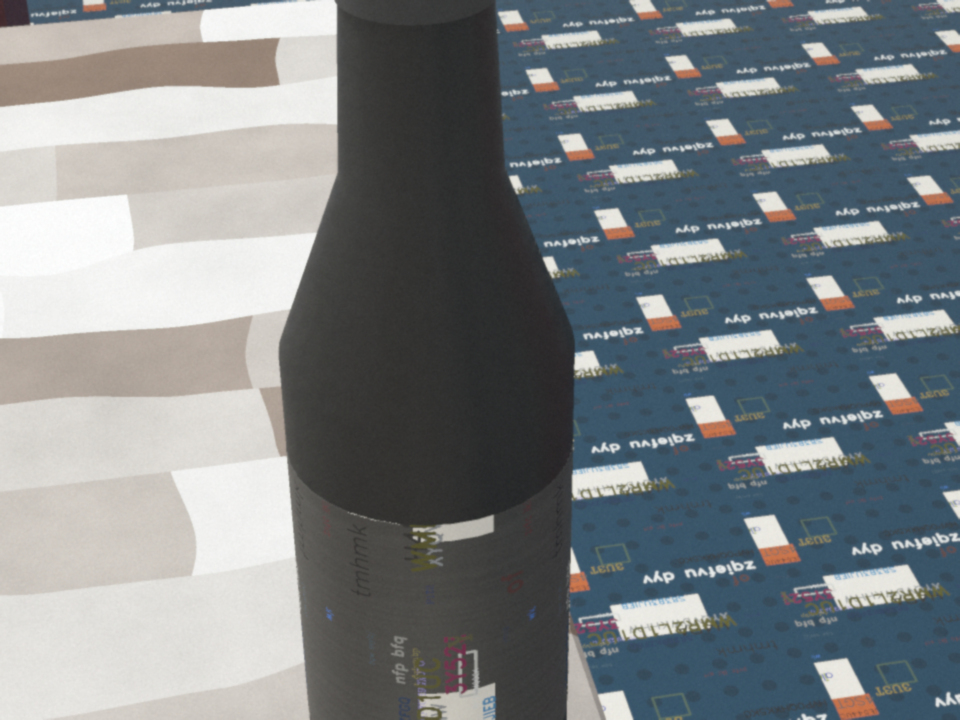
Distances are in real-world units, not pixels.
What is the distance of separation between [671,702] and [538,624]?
4.538ft

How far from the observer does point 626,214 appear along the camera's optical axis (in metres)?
2.49

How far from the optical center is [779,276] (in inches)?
92.90

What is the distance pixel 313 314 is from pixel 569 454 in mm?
63

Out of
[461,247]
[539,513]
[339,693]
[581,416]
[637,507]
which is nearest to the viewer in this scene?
[461,247]

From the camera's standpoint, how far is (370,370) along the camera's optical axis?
0.35 meters

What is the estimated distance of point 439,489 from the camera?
360 mm

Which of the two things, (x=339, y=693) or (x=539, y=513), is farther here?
(x=339, y=693)

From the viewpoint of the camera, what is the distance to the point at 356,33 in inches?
12.89

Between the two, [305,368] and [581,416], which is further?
[581,416]

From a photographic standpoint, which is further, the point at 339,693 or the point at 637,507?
the point at 637,507

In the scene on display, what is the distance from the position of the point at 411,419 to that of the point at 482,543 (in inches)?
1.34

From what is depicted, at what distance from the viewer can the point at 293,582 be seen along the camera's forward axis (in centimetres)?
52.5

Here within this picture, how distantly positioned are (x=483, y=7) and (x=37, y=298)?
1.185 ft

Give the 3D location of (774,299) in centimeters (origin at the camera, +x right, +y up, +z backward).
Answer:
(36.6, 7.5, -231.5)

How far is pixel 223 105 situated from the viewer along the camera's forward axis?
77.2cm

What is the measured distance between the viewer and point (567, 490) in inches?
15.21

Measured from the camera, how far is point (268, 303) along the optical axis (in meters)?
0.65

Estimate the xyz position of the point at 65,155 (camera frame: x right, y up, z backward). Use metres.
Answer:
(-0.164, 0.081, -0.737)

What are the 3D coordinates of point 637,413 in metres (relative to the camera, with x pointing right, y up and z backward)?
(0.179, -0.061, -2.119)

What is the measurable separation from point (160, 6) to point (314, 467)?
9.242 ft

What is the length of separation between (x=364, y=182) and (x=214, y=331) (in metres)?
0.30

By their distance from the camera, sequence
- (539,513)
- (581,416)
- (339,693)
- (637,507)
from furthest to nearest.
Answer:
(581,416) → (637,507) → (339,693) → (539,513)
